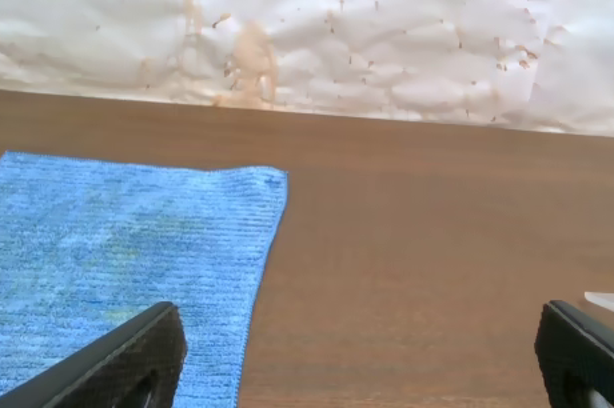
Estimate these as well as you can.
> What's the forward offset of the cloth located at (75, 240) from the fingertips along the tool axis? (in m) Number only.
0.201
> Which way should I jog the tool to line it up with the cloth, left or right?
left
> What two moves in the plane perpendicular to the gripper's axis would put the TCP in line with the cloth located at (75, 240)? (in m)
0.237 left and 0.133 down
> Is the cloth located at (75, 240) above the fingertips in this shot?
yes
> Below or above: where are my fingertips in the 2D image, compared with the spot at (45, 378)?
above
